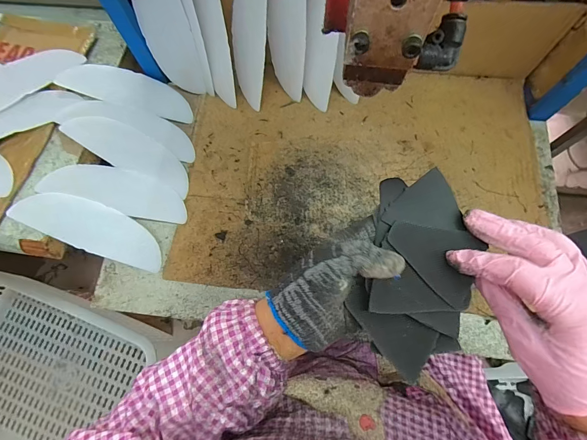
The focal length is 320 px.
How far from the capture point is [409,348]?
0.789 ft

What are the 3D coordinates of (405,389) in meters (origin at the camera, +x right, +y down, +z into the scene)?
(0.139, 0.211, 0.395)

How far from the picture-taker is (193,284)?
453 millimetres

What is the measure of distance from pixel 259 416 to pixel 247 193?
0.978 feet

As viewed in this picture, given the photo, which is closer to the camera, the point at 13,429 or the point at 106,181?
the point at 106,181

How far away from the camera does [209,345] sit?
25.5 centimetres

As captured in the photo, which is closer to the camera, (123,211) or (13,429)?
(123,211)

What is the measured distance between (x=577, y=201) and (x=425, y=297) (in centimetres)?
131.8

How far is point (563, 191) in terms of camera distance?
3.926 ft

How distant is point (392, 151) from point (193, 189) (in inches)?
12.31

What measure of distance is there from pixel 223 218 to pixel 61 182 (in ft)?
0.761

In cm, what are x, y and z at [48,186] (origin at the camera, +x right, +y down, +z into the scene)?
(-34.6, -4.7, 44.8)

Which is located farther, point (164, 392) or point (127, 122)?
point (127, 122)

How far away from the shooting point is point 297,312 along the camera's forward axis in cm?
24.5

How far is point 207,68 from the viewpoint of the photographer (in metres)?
0.509

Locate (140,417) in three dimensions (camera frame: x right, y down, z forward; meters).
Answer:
(-0.127, 0.163, 0.263)

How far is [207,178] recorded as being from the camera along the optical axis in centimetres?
49.7

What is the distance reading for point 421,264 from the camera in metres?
0.255

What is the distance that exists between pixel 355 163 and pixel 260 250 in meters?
0.193

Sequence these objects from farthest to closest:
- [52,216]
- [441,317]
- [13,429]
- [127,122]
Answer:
[13,429], [127,122], [52,216], [441,317]

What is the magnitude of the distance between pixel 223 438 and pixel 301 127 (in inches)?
16.67

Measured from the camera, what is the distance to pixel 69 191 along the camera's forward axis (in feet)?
1.466

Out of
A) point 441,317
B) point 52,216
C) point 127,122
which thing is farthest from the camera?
point 127,122
